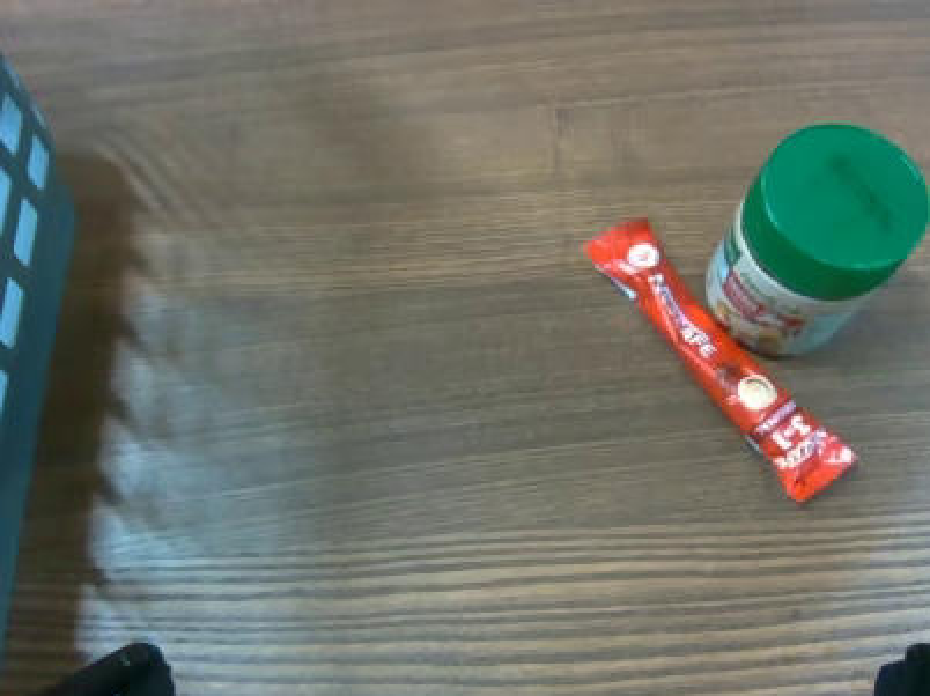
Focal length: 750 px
Q: Grasp planning: width of the green cap (millimetres)? Leave out the unit.
A: 69
Q: how far away is the green cap from the camera in this shot
Use millimetres. Leave out the unit.
A: 283
